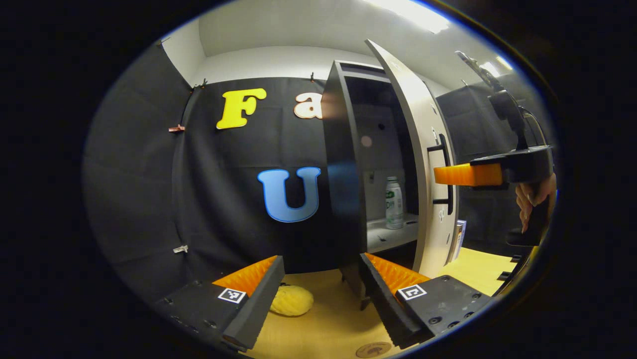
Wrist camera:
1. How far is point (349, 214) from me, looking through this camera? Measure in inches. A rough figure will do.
17
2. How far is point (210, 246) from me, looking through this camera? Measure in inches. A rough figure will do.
27
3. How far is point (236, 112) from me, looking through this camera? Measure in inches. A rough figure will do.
30
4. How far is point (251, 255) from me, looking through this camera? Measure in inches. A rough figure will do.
29
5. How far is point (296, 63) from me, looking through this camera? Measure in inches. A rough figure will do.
37
